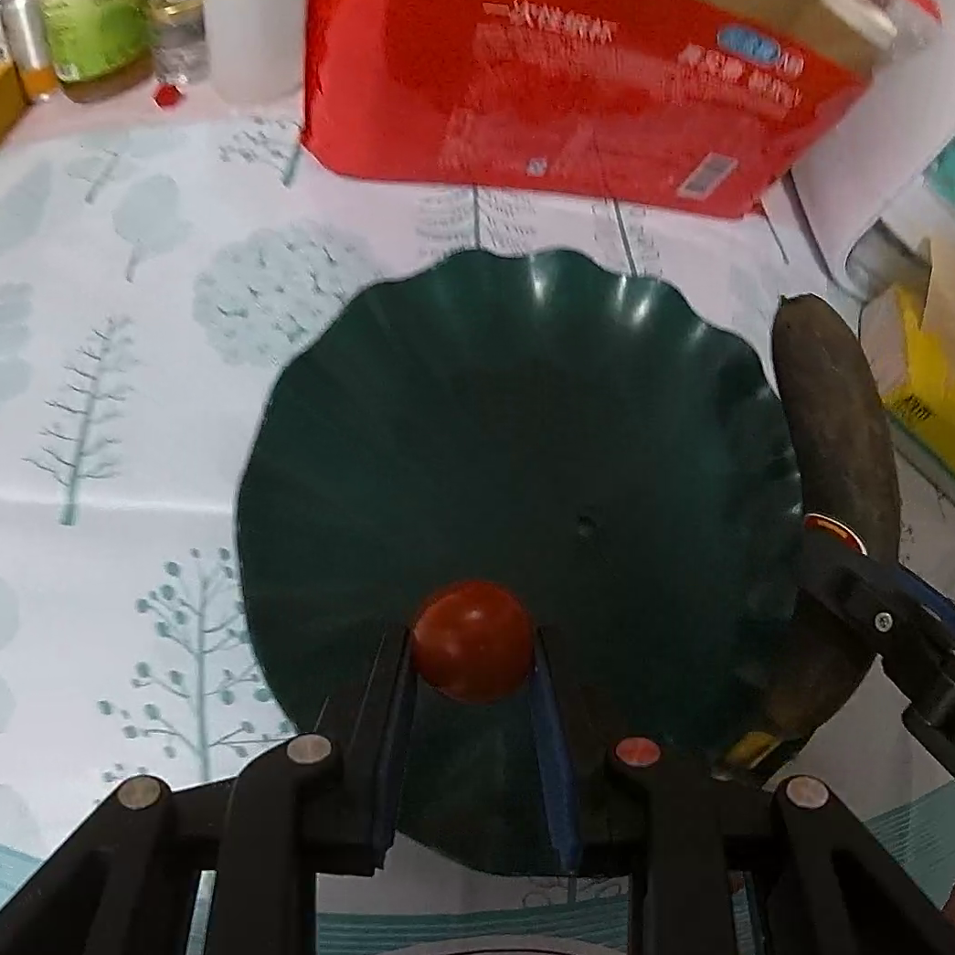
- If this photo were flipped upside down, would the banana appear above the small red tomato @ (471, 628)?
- No.
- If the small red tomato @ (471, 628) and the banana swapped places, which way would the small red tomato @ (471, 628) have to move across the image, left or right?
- Right.
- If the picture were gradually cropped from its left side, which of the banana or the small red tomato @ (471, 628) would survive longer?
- The banana.
